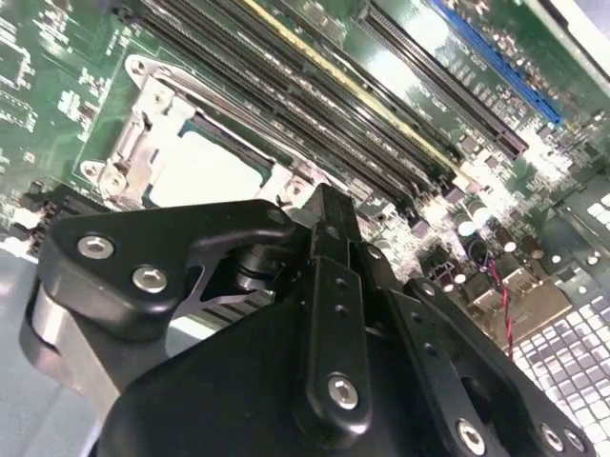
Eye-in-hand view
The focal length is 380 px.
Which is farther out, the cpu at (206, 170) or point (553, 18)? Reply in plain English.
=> Of the cpu at (206, 170) and point (553, 18), the one sitting further away is the cpu at (206, 170).
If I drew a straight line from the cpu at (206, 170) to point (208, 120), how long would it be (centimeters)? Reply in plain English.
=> As the crow flies, the cpu at (206, 170) to point (208, 120) is 2.2 cm.
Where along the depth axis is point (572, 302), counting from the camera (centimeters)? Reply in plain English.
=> Point (572, 302) lies at roughly 17.5 cm from the camera.
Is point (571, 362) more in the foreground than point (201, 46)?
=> Nope.
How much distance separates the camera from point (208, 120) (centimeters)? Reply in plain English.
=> The photo places point (208, 120) at a depth of 15.8 cm.
